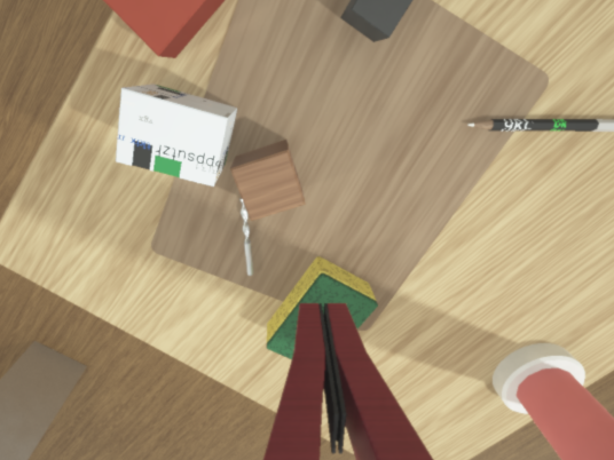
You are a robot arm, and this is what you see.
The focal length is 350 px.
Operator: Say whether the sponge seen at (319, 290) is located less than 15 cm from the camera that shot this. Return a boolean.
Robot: False
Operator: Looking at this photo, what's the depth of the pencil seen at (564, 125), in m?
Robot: 0.286
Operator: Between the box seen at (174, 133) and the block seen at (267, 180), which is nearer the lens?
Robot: box
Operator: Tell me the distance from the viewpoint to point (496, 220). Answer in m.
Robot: 0.330
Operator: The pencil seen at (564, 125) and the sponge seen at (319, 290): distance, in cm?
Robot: 23.6
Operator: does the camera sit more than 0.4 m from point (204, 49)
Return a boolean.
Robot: False
